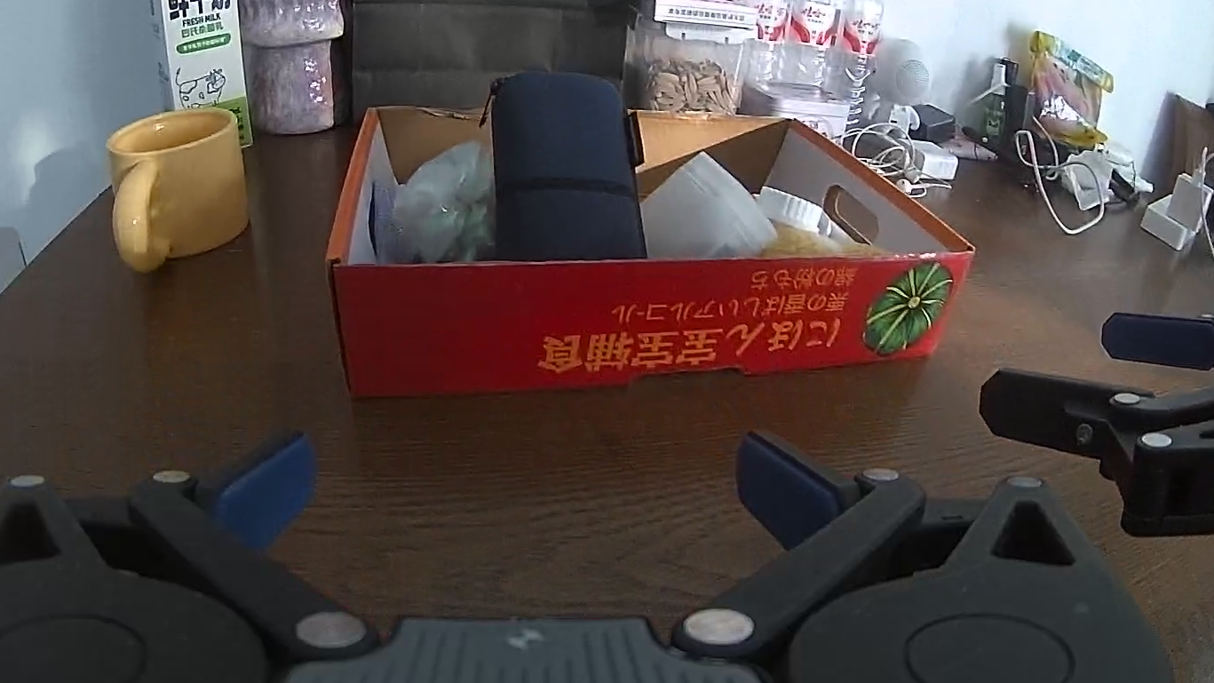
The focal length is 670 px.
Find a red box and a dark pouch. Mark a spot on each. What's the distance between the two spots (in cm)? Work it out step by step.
Red box: at (647, 321), depth ≈ 28.7 cm
Dark pouch: at (565, 178), depth ≈ 30.6 cm
Difference across the image ≈ 7.4 cm
Depth difference = 30.6 - 28.7 = 1.9 cm
Total distance = √(difference across the image² + depth difference²) = √(7.4² + 1.9²) = 7.6 cm
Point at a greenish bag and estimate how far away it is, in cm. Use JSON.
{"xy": [443, 205], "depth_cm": 32.2}
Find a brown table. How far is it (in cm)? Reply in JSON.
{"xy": [88, 374], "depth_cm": 29.1}
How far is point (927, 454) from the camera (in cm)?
26.9
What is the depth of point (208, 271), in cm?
38.5
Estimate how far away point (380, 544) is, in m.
0.225
